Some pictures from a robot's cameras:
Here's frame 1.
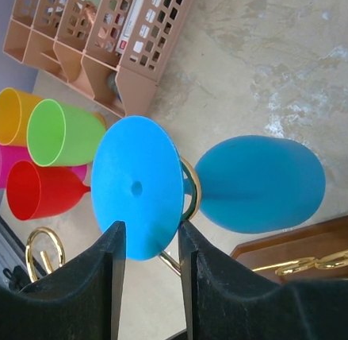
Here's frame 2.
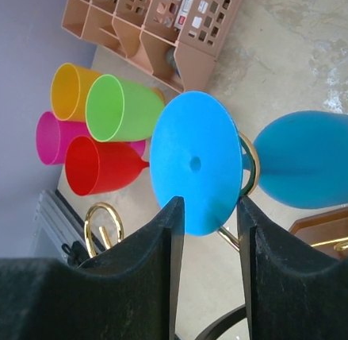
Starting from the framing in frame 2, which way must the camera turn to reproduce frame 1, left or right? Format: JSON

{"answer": "right"}

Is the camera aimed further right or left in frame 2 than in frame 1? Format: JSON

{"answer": "left"}

